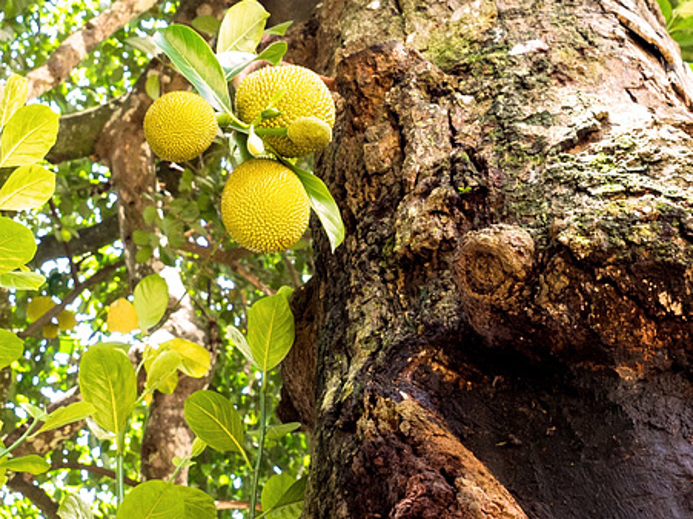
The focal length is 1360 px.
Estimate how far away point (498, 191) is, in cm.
154.9
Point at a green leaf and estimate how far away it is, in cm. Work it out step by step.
Position in the image: (108, 387)
Edge pixels: (99, 344), (119, 439)
Apparent size = sqrt((119 - 99)**2 + (439 - 344)**2) = 97 px
True size ~ 11.0 cm
Distance from the camera = focal length * true size / apparent size = 1360 * 11.0 / 97 = 154.2 cm
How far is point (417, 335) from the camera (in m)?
1.490
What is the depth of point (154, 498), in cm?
144.3
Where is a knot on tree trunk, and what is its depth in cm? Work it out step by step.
Position in the image: (494, 275)
Edge pixels: (480, 333), (504, 224)
Apparent size = sqrt((504 - 480)**2 + (333 - 224)**2) = 112 px
True size ~ 11.4 cm
Distance from the camera = focal length * true size / apparent size = 1360 * 11.4 / 112 = 138.4 cm
